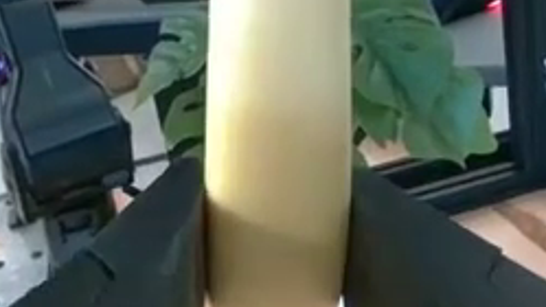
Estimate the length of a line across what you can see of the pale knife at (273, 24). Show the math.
Actual span ≈ 1.7 cm
Edges: (209, 24), (349, 24)
Span in the image = 349 - 209 = 140 px
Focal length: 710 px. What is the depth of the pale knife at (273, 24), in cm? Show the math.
Depth = focal length * actual span / span in the image = 710 * 1.7 / 140 = 8.6 cm
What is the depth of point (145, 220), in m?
0.084
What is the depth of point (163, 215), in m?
0.085
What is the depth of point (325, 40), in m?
0.084
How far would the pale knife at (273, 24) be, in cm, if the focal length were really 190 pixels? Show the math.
Depth = focal length * actual span / span in the image = 190 * 1.7 / 140 = 2.3 cm
